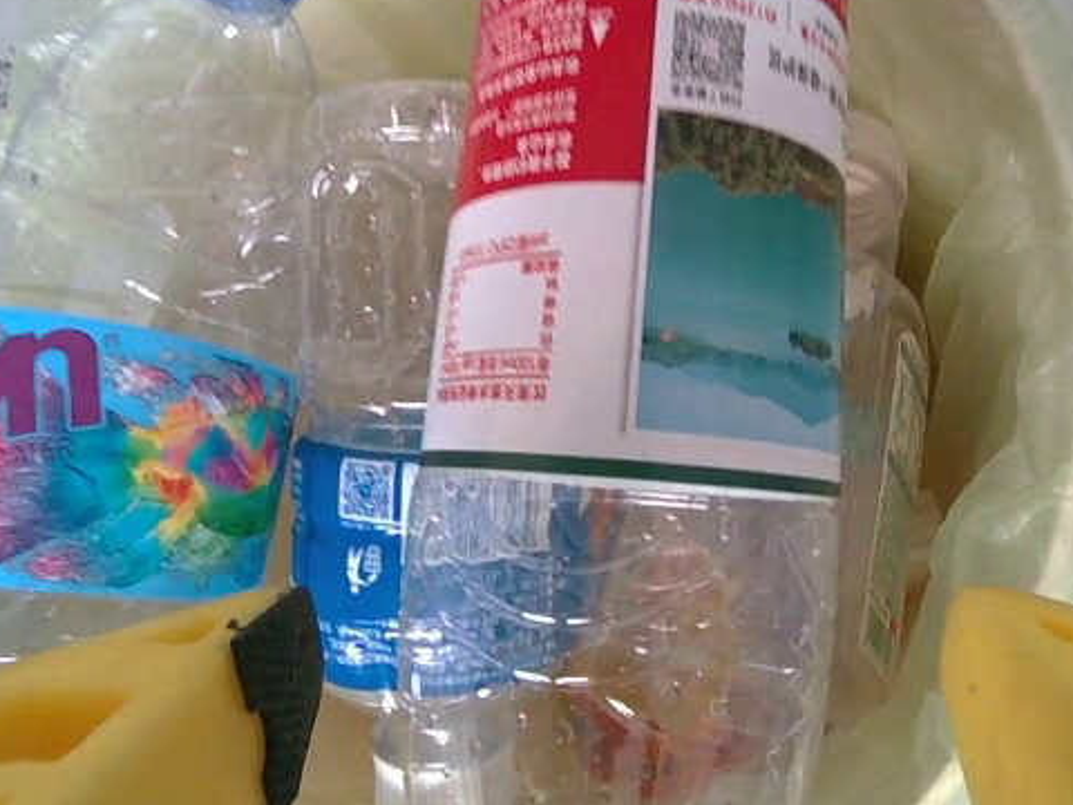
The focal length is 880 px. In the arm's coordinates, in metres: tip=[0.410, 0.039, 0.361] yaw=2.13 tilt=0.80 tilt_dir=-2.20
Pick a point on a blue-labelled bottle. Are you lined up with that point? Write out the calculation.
Blue-labelled bottle: pixel (103, 410)
Where the gripper would land, going straight down: (674, 619)
Error right in the image ≈ -0.106 m
Error up in the image ≈ 0.032 m
Image right, in the arm's axes = (cos(yaw), sin(yaw)) = (cos(2.13), sin(2.13)) = (-0.531, 0.848)
Image up, in the arm's axes = (-sin(yaw), cos(yaw)) = (-0.848, -0.531)
Move = error right × image right + error up × image up = -0.106 × (-0.531, 0.848) + 0.032 × (-0.848, -0.531) = (0.029, -0.107) m
New position = tip + move = (0.410, 0.039) + (0.029, -0.107) = (0.439, -0.068) m
Distance to move = √(0.029² + (-0.107)²) = 0.111 m
Lined up (within 0.02 m)? 0.111 ≥ 0.02, so no
